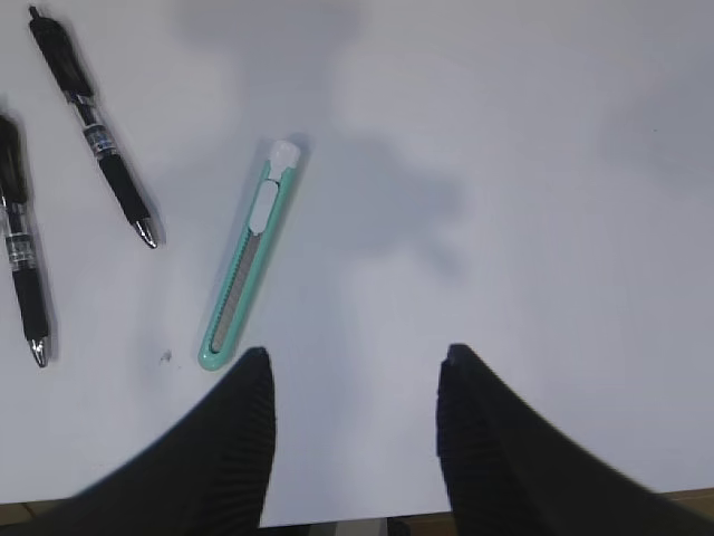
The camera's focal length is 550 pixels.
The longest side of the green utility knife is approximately 12.7 centimetres.
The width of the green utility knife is 1.6 centimetres.
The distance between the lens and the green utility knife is 29.0 centimetres.
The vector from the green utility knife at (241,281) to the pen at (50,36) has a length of 16.8 centimetres.
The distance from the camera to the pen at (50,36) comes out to 29.7 centimetres.
